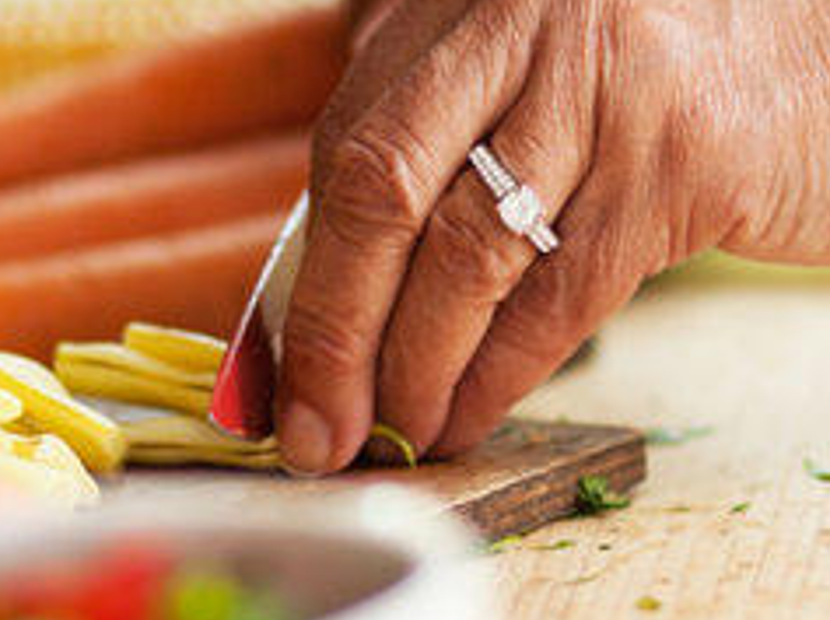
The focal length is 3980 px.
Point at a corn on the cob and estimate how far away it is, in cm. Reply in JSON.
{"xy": [54, 8], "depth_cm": 95.0}
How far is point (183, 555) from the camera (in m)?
0.48
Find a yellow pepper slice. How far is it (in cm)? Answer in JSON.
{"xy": [47, 404], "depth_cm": 66.0}
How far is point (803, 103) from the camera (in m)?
0.64
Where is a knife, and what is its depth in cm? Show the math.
Location: (260, 338)
Endpoints: (232, 436), (302, 194)
Size in the image = √((302 - 232)² + (436 - 194)²) = 252 px
Actual size ≈ 4.2 cm
Depth = focal length · actual size / size in the image = 3980 · 4.2 / 252 = 66.3 cm
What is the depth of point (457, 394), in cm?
66.1
